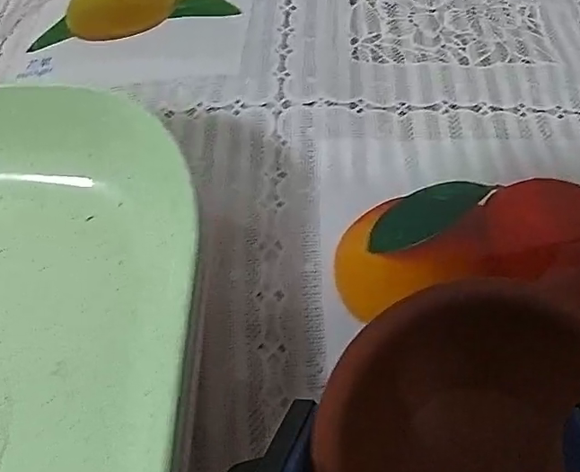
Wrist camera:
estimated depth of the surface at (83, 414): 12.5 centimeters
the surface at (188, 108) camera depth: 18.0 centimeters
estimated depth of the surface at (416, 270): 14.4 centimeters
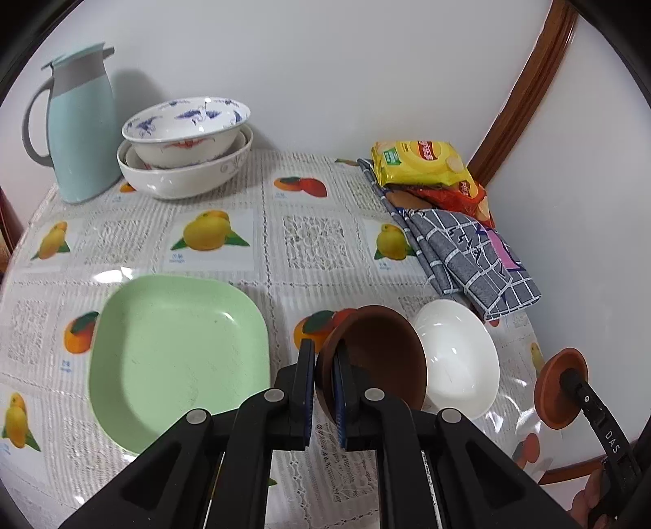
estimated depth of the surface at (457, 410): 6.5 centimeters
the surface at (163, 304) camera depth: 18.5 centimeters
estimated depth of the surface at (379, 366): 13.5 centimeters
